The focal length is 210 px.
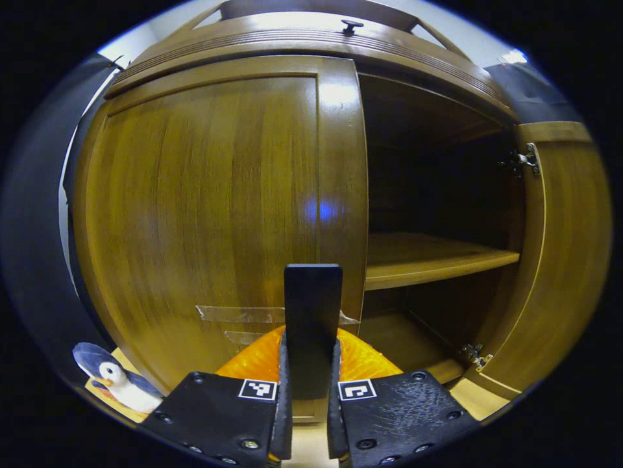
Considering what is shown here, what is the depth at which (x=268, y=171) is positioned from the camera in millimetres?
126

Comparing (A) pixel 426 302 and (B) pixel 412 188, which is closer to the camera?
(A) pixel 426 302

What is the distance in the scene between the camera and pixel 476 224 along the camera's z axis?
0.28 m

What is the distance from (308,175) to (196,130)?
0.09 metres

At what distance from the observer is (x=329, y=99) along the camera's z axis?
0.389ft

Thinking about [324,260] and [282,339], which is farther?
[324,260]

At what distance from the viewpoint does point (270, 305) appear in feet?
0.46

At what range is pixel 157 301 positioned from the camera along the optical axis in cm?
13.2

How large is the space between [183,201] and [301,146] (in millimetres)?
91

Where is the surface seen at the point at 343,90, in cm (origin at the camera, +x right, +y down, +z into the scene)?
(2.4, -12.0, 11.7)

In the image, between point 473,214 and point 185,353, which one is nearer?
point 185,353

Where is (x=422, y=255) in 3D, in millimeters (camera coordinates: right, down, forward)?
(127, 27, 213)

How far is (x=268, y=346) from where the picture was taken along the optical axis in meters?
0.10

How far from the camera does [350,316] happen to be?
0.14 metres

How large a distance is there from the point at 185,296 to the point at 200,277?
2.5cm

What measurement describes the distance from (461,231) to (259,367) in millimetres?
403

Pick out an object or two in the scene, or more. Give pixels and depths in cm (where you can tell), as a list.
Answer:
- shelf (431,260): 18.7 cm
- penguin toy (116,381)

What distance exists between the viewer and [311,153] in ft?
0.41
